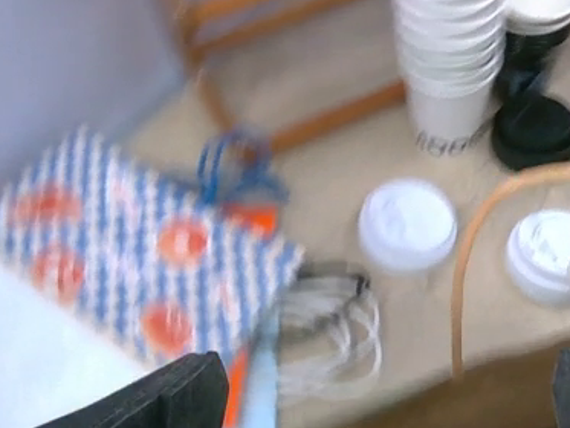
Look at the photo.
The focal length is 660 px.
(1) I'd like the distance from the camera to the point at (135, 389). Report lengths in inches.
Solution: 4.8 in
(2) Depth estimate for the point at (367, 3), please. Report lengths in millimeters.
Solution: 797 mm
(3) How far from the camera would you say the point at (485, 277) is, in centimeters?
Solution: 56.9 cm
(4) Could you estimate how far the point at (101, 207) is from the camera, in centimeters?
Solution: 63.0 cm
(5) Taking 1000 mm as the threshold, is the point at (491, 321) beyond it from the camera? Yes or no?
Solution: no
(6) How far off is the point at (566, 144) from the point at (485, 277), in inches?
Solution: 6.1 in
